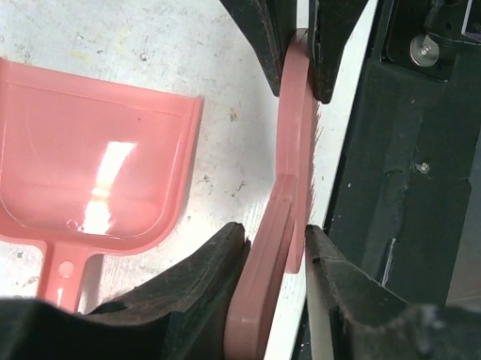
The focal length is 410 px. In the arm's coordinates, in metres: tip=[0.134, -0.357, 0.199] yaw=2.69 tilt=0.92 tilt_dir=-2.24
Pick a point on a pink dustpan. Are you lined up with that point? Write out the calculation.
Pink dustpan: pixel (78, 164)
Where the gripper would land if it went straight down: (274, 231)
Gap right in the image ~ -0.107 m
Gap up in the image ~ 0.033 m
Image right, in the arm's axes = (cos(yaw), sin(yaw)) = (cos(2.69), sin(2.69)) = (-0.900, 0.436)
Image up, in the arm's axes = (-sin(yaw), cos(yaw)) = (-0.436, -0.900)
Move = gap right * image right + gap up * image up = -0.107 * (-0.900, 0.436) + 0.033 * (-0.436, -0.900) = (0.082, -0.076) m
New position = tip + move = (0.134, -0.357) + (0.082, -0.076) = (0.216, -0.433) m
Distance to move = sqrt(0.082**2 + (-0.076)**2) = 0.112 m
Lined up (within 0.02 m)? 0.112 >= 0.02, so no
